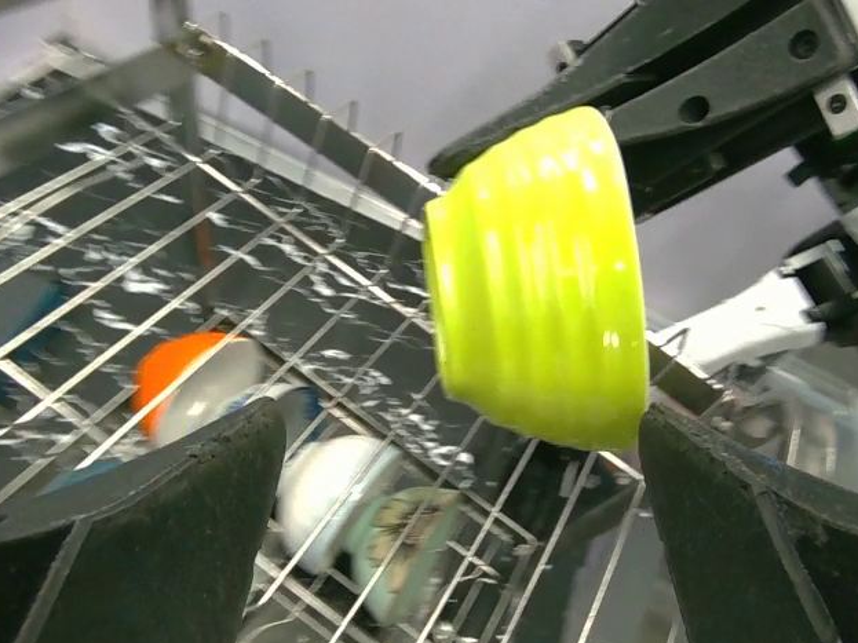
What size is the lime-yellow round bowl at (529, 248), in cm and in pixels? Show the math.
True size ≈ 8.5 cm
Edge pixels: (516, 134), (554, 442)
Apparent size = √((554 − 516)² + (442 − 134)²) = 310 px
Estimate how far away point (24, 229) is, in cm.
62.8
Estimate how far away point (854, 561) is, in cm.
6.6
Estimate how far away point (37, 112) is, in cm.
27.3
